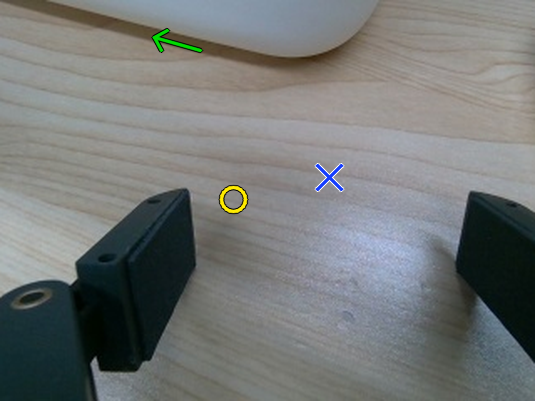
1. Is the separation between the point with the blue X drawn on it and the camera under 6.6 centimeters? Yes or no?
no
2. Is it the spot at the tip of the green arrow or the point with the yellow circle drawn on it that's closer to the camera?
point with the yellow circle drawn on it
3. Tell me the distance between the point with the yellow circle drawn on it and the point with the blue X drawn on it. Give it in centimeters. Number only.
3.1
